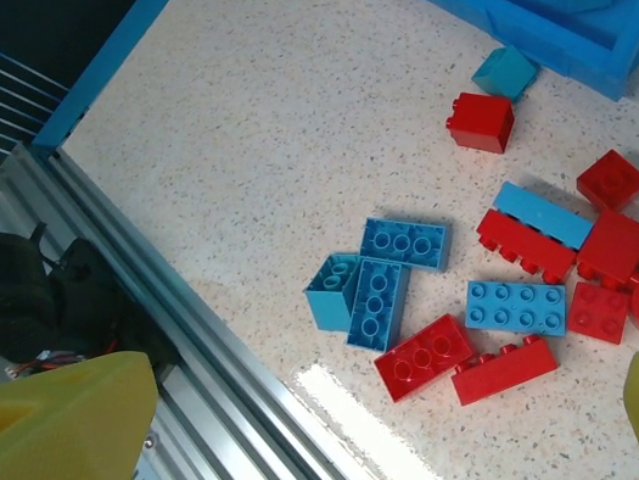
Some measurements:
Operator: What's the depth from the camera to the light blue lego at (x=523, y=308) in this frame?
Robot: 31.1 cm
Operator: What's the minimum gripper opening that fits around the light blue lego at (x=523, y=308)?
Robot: 3.0 cm
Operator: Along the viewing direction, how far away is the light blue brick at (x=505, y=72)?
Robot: 36.2 cm
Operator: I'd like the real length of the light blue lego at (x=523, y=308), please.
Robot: 6.3 cm
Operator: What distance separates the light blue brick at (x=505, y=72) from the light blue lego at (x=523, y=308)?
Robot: 17.6 cm
